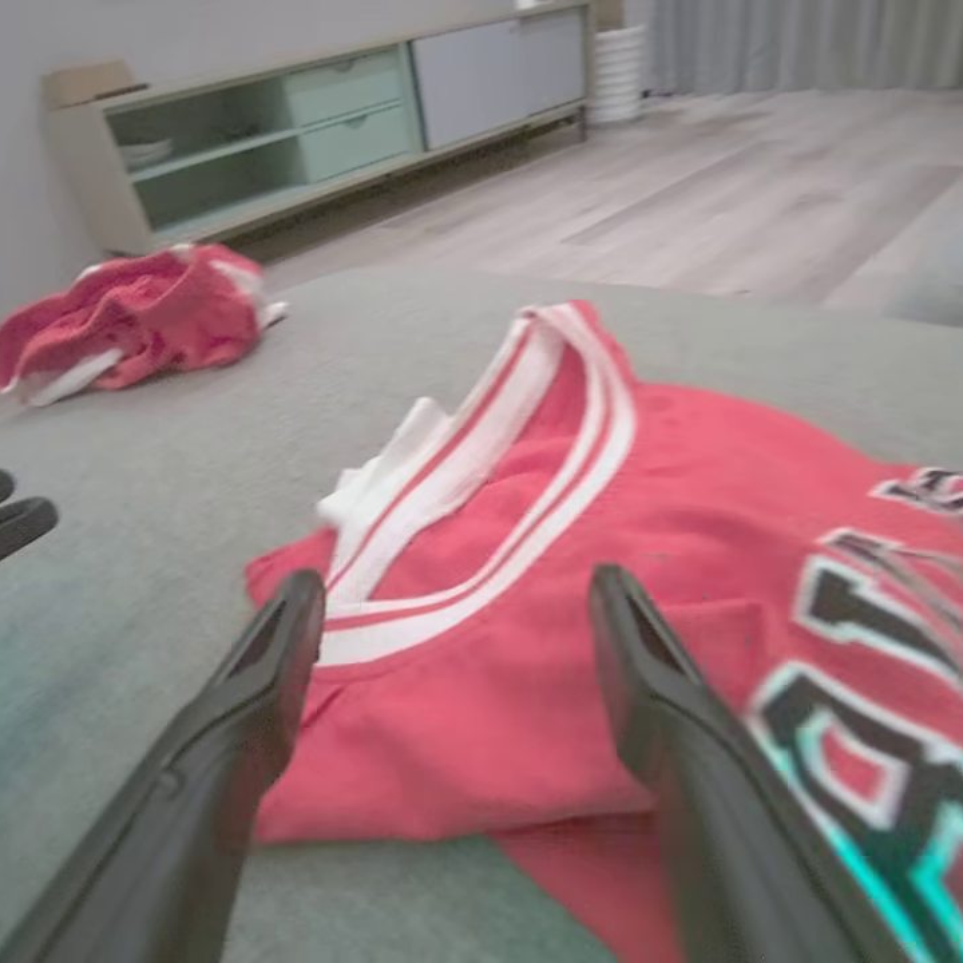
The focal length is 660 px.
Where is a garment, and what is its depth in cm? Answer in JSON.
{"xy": [162, 312], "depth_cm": 38.0}
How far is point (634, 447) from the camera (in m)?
0.191
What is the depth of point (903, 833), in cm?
10.0
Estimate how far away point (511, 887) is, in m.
0.145
